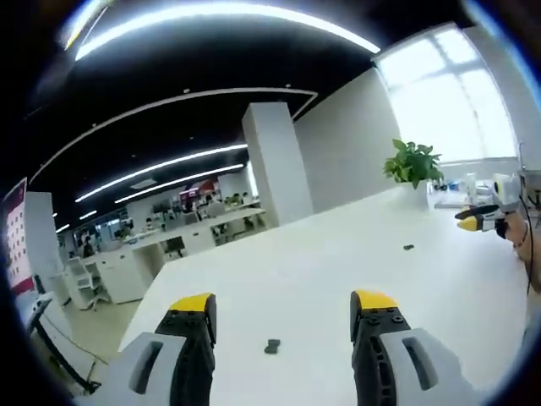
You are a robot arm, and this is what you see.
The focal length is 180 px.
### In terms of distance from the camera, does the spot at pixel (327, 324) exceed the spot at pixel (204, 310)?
yes

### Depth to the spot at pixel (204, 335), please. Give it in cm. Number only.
6.7

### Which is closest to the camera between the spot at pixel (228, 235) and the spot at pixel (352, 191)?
spot at pixel (352, 191)

